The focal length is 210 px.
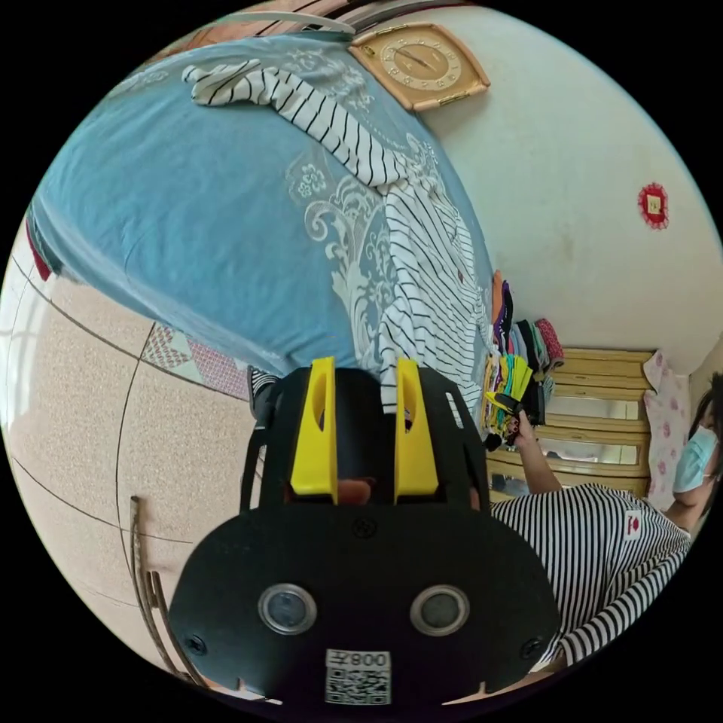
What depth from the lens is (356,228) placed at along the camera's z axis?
347 mm

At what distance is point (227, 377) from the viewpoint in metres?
0.884

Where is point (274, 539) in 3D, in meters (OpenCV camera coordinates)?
(-0.024, 0.046, 0.042)

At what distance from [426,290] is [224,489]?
4.362 ft

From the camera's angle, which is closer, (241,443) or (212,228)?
(212,228)

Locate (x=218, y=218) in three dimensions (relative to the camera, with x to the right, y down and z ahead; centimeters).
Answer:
(-17.5, -17.9, 17.9)

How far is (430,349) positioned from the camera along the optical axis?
544mm

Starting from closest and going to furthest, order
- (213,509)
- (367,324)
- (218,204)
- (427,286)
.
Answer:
(218,204), (367,324), (427,286), (213,509)

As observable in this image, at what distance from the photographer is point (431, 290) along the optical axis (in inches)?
22.10

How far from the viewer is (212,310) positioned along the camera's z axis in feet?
0.734

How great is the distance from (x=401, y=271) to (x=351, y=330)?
21.1 cm

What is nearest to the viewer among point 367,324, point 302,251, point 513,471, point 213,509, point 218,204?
point 218,204

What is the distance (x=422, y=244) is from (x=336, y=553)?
2.114 ft

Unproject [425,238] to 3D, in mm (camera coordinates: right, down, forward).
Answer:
(175, -372, 527)

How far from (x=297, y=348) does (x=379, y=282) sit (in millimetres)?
207

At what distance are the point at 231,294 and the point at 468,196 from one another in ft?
4.966

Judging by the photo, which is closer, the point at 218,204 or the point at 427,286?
the point at 218,204

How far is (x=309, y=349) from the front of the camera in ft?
1.065

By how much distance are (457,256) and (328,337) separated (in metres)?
0.691

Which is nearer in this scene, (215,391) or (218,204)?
(218,204)

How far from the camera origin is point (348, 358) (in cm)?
34.9

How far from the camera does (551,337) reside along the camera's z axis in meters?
1.498

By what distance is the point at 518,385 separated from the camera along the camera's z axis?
3.697 feet
